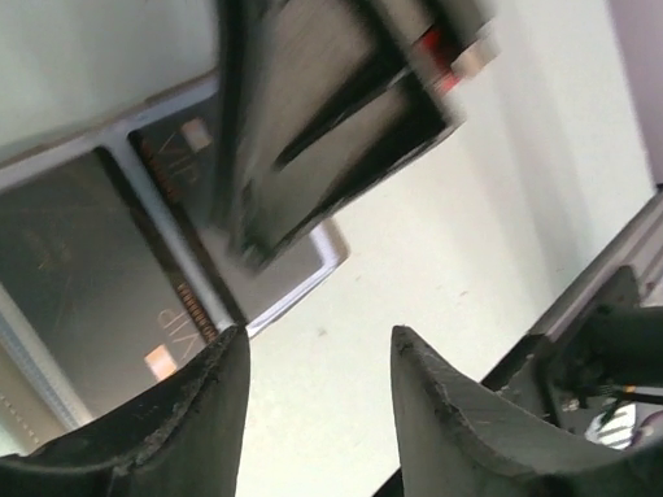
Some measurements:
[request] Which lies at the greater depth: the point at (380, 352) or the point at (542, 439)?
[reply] the point at (380, 352)
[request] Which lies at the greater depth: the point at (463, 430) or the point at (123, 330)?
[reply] the point at (123, 330)
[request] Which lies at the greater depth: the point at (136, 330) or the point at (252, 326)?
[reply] the point at (252, 326)
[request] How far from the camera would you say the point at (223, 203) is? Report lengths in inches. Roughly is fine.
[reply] 8 in
